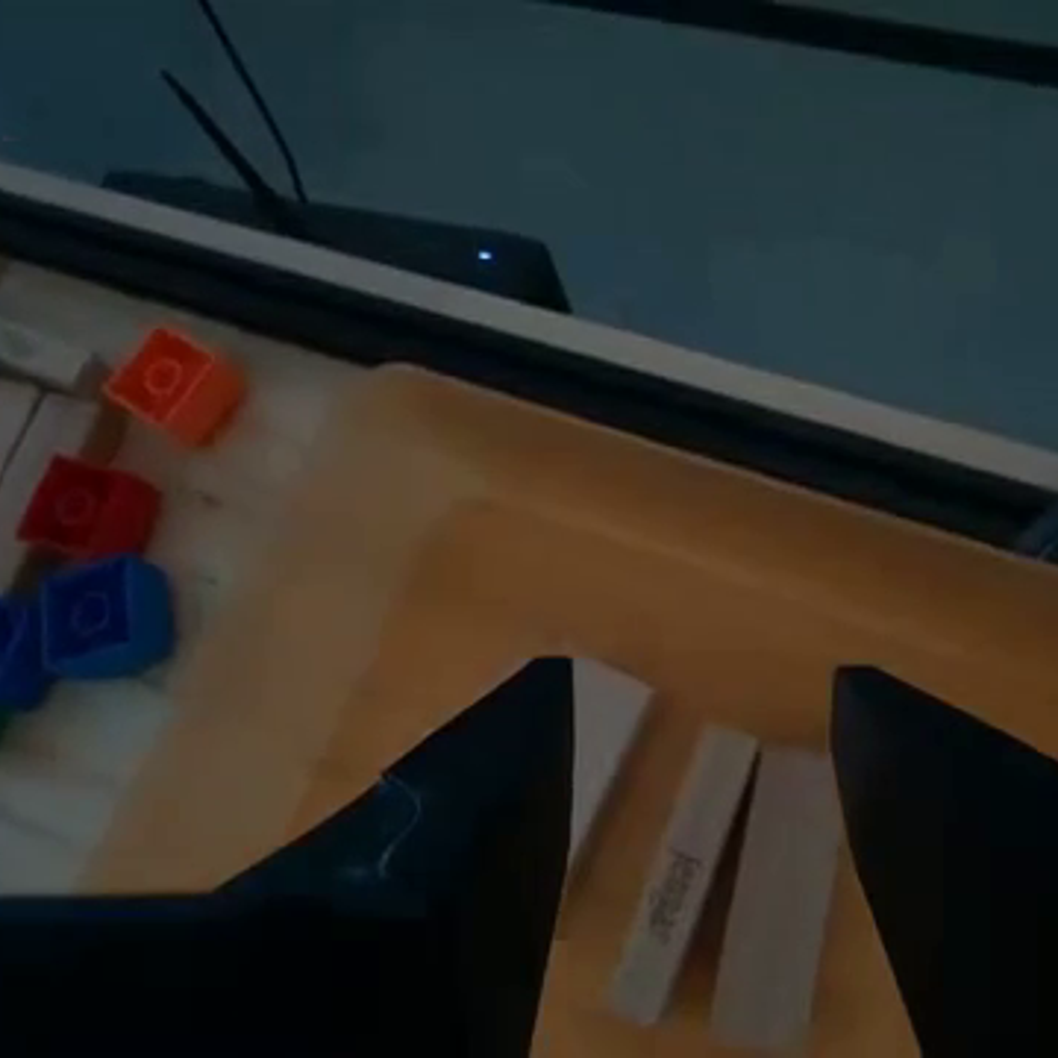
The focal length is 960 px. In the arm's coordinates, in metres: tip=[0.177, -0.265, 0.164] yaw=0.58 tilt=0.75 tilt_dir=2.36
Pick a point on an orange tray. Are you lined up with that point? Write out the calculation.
Orange tray: at (559, 530)
Going straight down, the gripper lands at: (776, 819)
Error right in the picture ≈ -0.065 m
Error up in the picture ≈ 0.092 m
Picture right, in the arm's axes = (cos(yaw), sin(yaw)) = (cos(0.58), sin(0.58)) = (0.836, 0.548)
Picture up, in the arm's axes = (-sin(yaw), cos(yaw)) = (-0.548, 0.836)
Move = error right × picture right + error up × picture up = -0.065 × (0.836, 0.548) + 0.092 × (-0.548, 0.836) = (-0.105, 0.041) m
Target = tip + move = (0.177, -0.265) + (-0.105, 0.041) = (0.072, -0.224) m
Length of the move = √((-0.105)² + 0.041²) = 0.113 m
Lined up (within 0.02 m)? 0.113 ≥ 0.02, so no
